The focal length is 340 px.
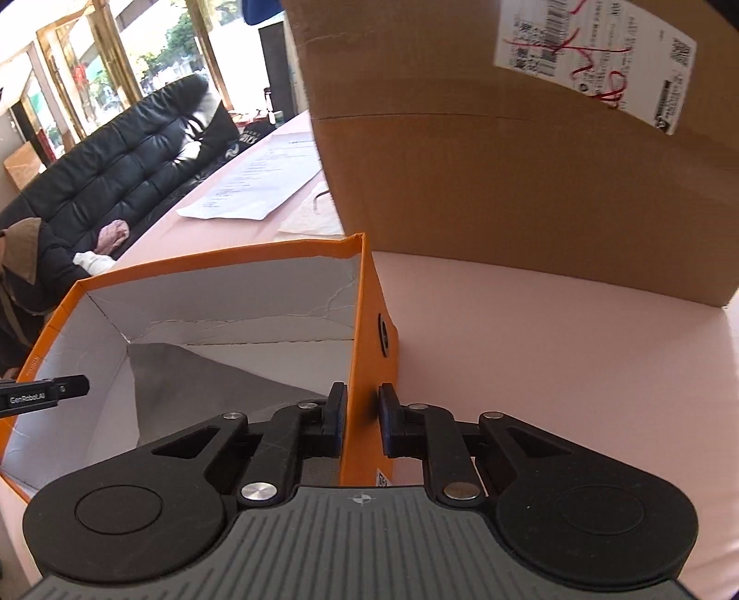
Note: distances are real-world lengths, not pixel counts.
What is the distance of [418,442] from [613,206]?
23.7 cm

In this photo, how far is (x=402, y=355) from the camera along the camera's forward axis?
0.26 m

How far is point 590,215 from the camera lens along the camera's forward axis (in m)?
0.21

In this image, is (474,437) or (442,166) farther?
(442,166)

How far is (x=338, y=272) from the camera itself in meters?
0.20

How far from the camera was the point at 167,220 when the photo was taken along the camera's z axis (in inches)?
20.91

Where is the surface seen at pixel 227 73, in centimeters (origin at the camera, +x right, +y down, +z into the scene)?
(-100.1, -180.6, 205.2)

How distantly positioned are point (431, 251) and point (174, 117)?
1.90m

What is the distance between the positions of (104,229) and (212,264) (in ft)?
5.04

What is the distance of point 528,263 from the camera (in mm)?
282

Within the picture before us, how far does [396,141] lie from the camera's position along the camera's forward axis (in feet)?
0.77

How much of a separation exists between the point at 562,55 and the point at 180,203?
2.071 ft

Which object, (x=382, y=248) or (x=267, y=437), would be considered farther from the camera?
(x=382, y=248)

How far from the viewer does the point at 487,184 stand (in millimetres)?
235

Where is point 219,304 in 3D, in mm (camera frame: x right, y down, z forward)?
(-98, -3, 231)

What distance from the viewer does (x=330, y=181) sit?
0.29 m

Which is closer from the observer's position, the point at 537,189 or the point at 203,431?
the point at 203,431

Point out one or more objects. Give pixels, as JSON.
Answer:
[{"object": "grey cloth", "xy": [208, 387]}]
